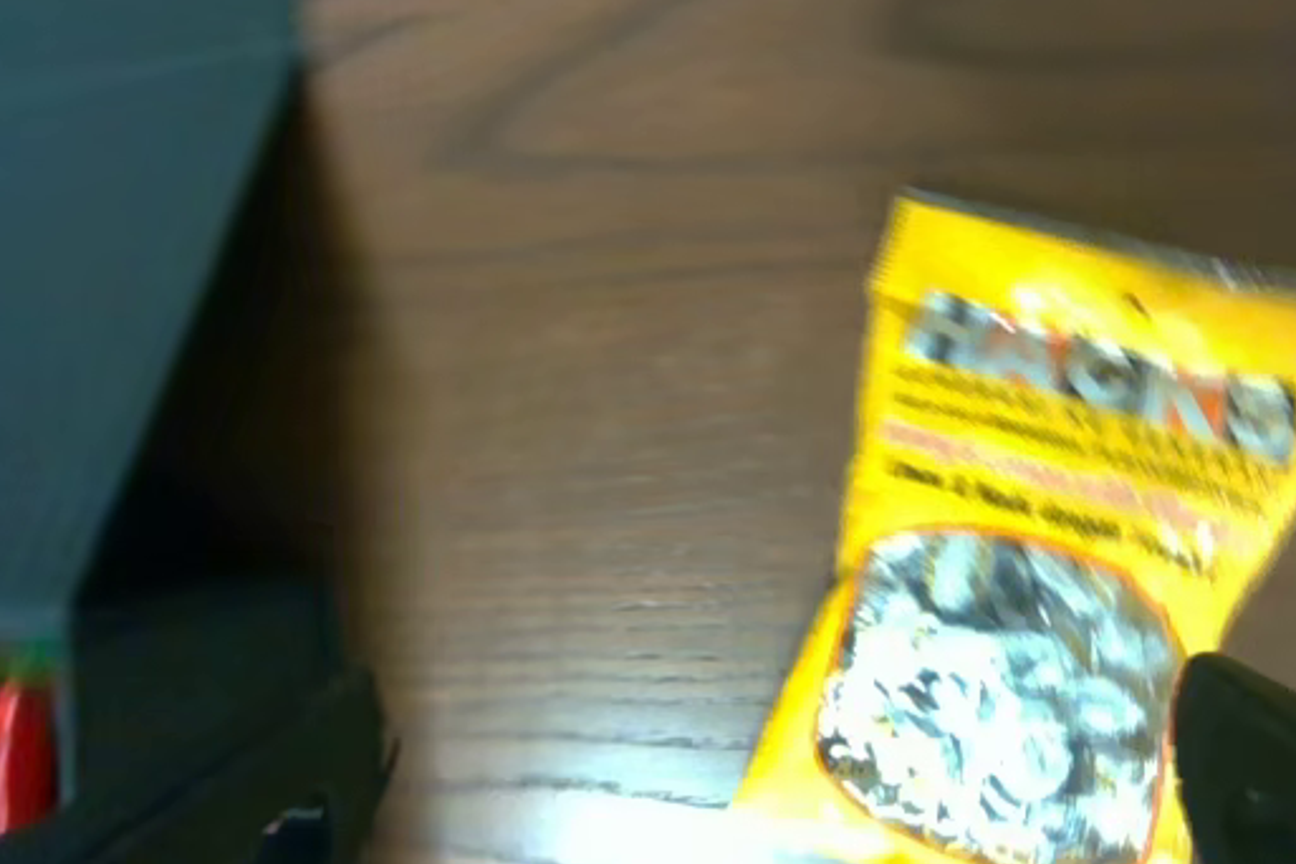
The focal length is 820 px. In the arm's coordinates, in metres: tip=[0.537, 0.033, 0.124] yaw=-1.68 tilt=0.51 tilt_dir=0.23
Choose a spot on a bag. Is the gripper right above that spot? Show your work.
Bag: at (1117, 387)
Going straight down, the gripper lands at: (848, 586)
Error right in the image ≈ 0.063 m
Error up in the image ≈ 0.047 m
Image right, in the arm's axes = (cos(yaw), sin(yaw)) = (cos(-1.68), sin(-1.68)) = (-0.109, -0.994)
Image up, in the arm's axes = (-sin(yaw), cos(yaw)) = (0.994, -0.109)
Move = error right * image right + error up * image up = 0.063 * (-0.109, -0.994) + 0.047 * (0.994, -0.109) = (0.040, -0.068) m
Target = tip + move = (0.537, 0.033) + (0.040, -0.068) = (0.577, -0.035) m
Distance to move = sqrt(0.040^2 + (-0.068)^2) = 0.079 m
Lined up (within 0.02 m)? 0.079 >= 0.02, so no
